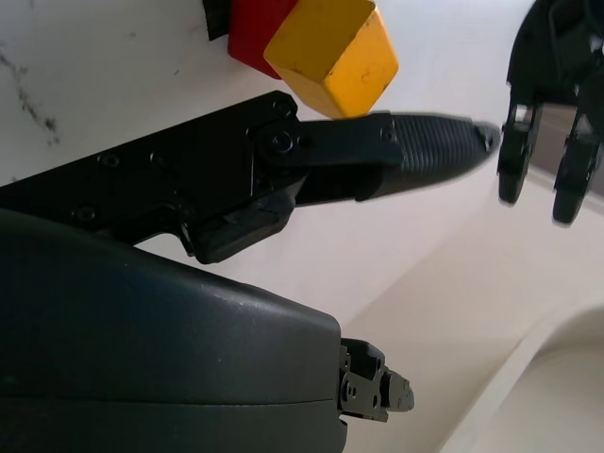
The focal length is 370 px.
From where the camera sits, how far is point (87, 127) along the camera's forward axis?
20.1cm

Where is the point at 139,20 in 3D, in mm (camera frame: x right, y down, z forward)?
(-88, -107, 190)

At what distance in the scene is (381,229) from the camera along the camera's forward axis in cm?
53.0

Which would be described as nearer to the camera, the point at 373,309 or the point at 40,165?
the point at 40,165

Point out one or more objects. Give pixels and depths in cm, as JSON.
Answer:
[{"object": "yellow block", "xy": [335, 52], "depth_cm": 17.3}]

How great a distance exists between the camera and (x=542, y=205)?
0.79 m

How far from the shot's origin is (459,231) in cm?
75.6

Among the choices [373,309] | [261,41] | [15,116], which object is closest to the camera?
[15,116]

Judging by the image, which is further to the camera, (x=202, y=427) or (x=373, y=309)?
(x=373, y=309)

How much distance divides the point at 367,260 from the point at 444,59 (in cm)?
28.2

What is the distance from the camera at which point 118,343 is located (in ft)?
0.18

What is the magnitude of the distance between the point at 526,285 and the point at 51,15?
2.401 feet

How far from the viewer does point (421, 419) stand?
516mm

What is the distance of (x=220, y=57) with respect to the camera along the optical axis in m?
0.23

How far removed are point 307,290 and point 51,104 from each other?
34.7cm

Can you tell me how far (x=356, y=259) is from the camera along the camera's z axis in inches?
20.74

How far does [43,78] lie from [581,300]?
2.441 feet

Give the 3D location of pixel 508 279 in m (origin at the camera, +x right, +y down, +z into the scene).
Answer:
(0.359, 0.095, 0.668)
